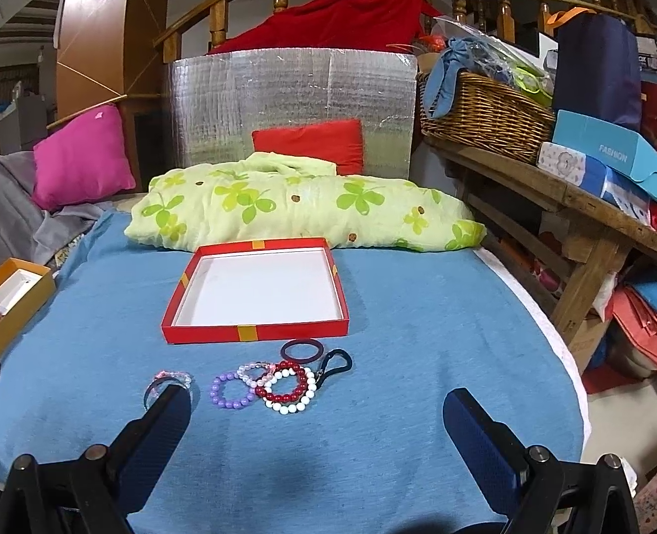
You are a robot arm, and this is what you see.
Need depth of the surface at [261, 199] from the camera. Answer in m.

Its depth is about 0.627 m.

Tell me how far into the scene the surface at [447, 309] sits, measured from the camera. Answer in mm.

Roughly 484 mm.

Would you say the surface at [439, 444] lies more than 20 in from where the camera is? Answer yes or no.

No

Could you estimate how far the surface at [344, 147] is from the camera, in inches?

It's roughly 42.1 in from the lens.

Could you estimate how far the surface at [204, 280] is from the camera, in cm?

I'd say 52.7 cm.

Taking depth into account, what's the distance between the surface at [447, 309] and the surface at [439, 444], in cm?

About 25.6 cm, straight-line.

